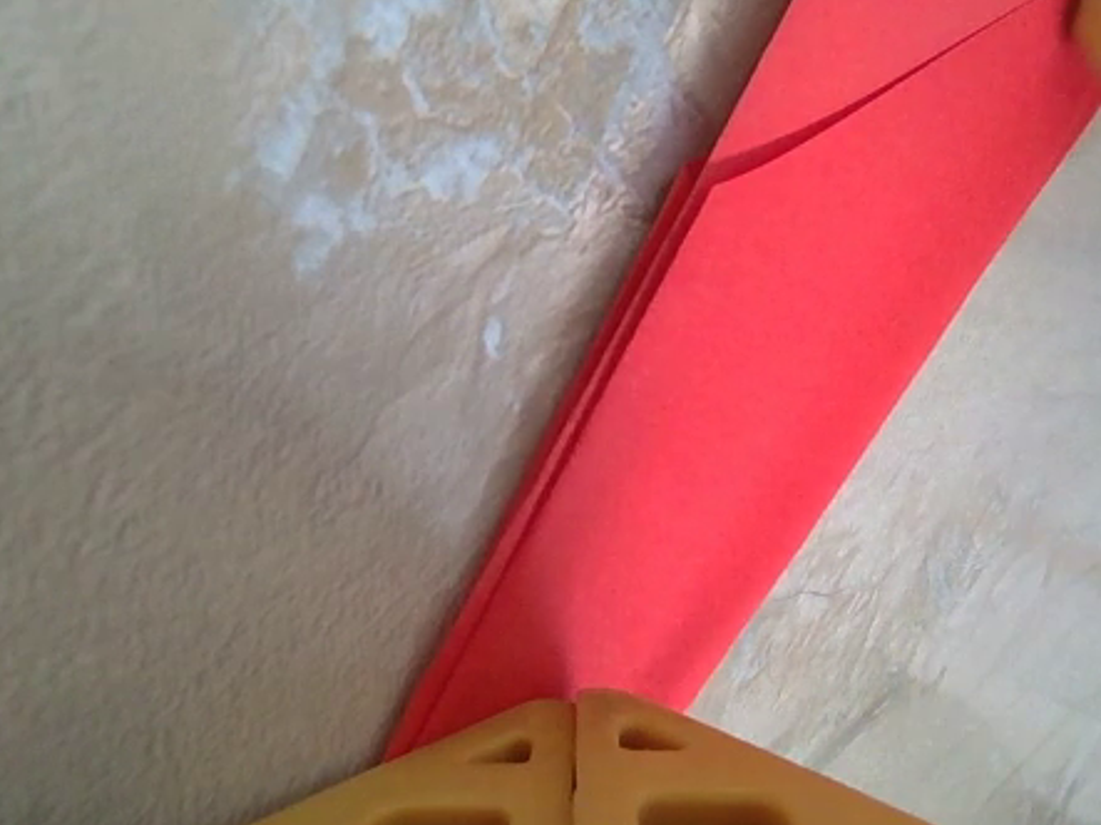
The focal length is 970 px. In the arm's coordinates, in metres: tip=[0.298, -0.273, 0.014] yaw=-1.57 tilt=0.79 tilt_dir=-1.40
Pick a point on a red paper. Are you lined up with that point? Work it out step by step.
Red paper: pixel (920, 93)
Spot straight below the gripper: (558, 731)
Gap right in the picture ≈ 0.052 m
Gap up in the picture ≈ 0.059 m
Picture right, in the arm's axes = (cos(yaw), sin(yaw)) = (cos(-1.57), sin(-1.57)) = (0.001, -1.000)
Picture up, in the arm's axes = (-sin(yaw), cos(yaw)) = (1.000, 0.001)
Move = gap right * picture right + gap up * picture up = 0.052 * (0.001, -1.000) + 0.059 * (1.000, 0.001) = (0.059, -0.052) m
Target = tip + move = (0.298, -0.273) + (0.059, -0.052) = (0.357, -0.325) m
Length of the move = sqrt(0.059^2 + (-0.052)^2) = 0.079 m
Lined up (within 0.02 m)? 0.079 >= 0.02, so no
